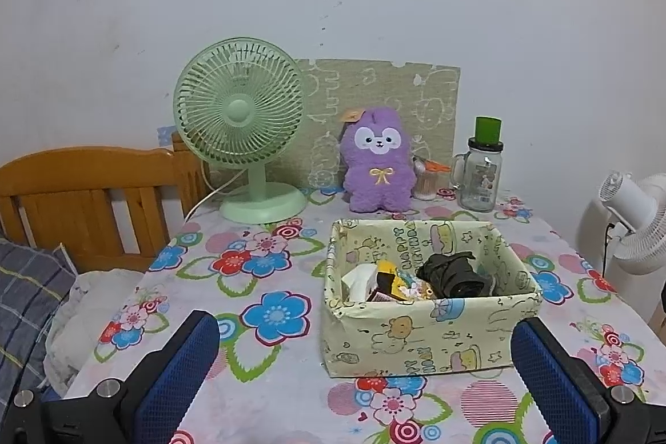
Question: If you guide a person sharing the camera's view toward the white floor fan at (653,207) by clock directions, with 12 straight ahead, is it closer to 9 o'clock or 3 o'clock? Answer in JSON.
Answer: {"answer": "3 o'clock"}

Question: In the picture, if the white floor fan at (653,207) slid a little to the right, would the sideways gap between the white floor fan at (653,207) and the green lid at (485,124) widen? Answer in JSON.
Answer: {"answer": "yes"}

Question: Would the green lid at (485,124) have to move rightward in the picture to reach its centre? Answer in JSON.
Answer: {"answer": "no"}

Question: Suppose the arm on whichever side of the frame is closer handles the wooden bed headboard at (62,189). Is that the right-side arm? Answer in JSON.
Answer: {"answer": "no"}

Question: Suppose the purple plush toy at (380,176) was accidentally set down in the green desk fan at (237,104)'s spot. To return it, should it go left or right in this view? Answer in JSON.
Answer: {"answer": "right"}

